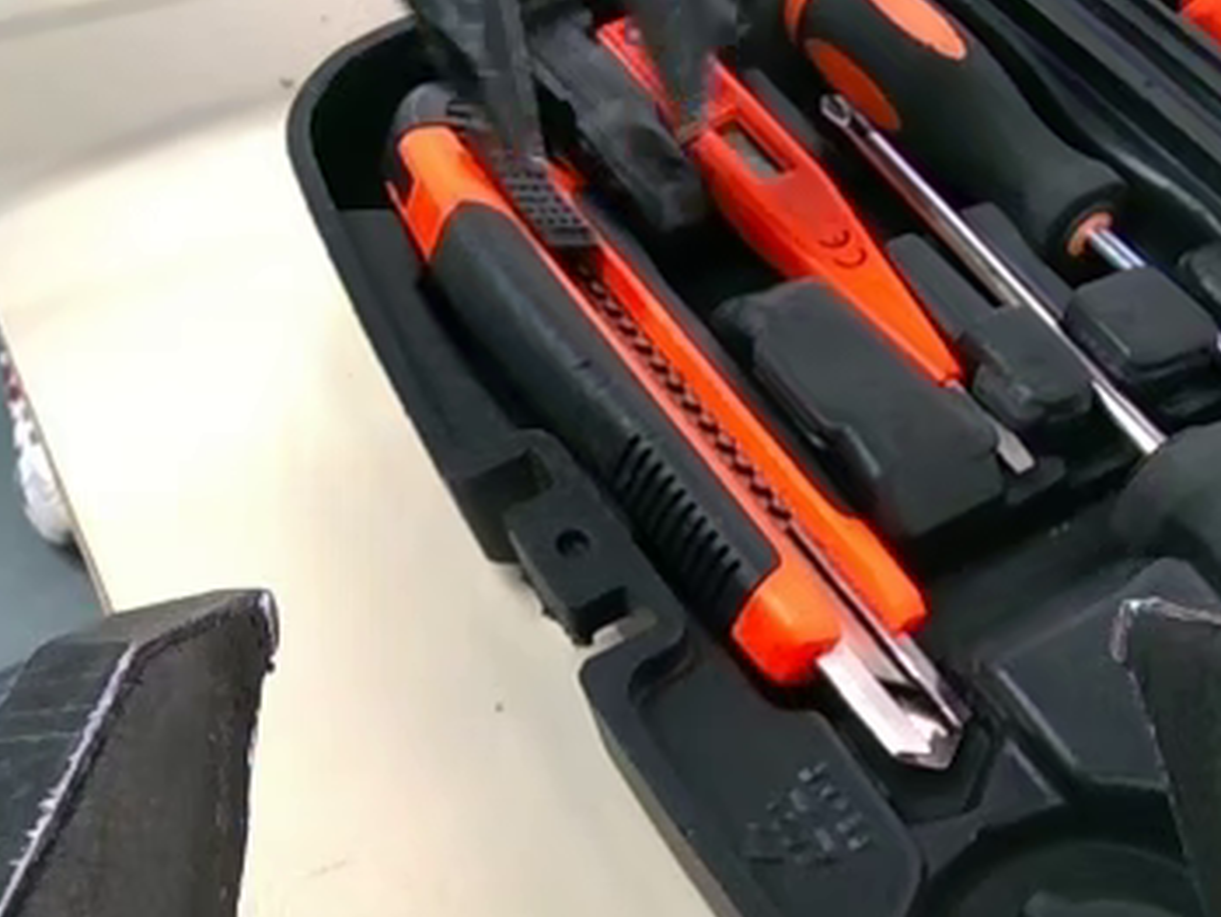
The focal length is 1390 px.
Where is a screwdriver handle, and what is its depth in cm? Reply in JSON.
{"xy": [870, 29], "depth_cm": 25.9}
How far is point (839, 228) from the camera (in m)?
0.237
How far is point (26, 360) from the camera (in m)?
0.255
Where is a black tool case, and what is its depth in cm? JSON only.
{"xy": [1030, 866], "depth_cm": 17.9}
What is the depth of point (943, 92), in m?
0.250
